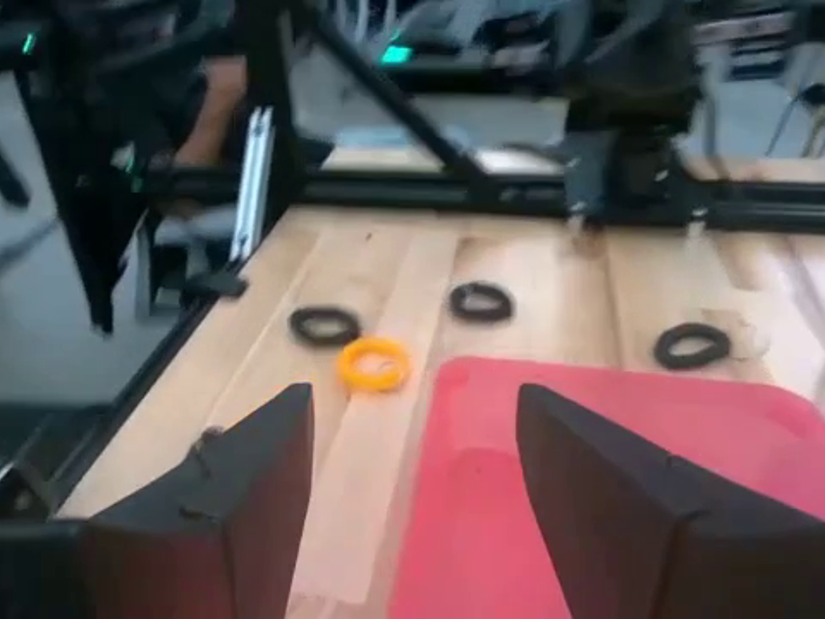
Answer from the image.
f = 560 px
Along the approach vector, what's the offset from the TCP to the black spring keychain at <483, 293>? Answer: 34.6 centimeters.
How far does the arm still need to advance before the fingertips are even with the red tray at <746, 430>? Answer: 15.5 centimeters.
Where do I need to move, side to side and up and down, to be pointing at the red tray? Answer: Right by 19.1 centimeters; down by 10.5 centimeters.
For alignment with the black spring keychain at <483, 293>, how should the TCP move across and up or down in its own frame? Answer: Right by 8.8 centimeters; down by 9.3 centimeters.
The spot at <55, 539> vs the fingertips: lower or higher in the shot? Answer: Lower.
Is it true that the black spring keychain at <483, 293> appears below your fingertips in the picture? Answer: No.
